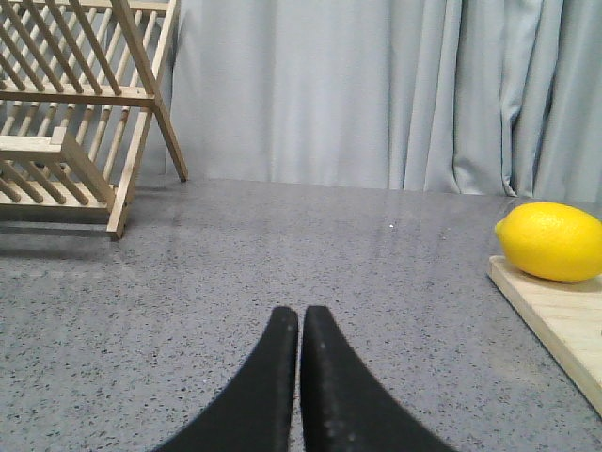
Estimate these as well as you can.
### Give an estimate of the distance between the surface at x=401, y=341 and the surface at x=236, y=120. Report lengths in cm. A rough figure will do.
53 cm.

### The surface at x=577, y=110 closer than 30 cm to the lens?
No.

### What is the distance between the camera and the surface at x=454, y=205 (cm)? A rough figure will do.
70 cm.

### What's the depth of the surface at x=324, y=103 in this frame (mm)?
753 mm.

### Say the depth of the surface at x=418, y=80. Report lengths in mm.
717 mm.

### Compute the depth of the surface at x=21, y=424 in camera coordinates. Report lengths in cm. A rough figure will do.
23 cm.

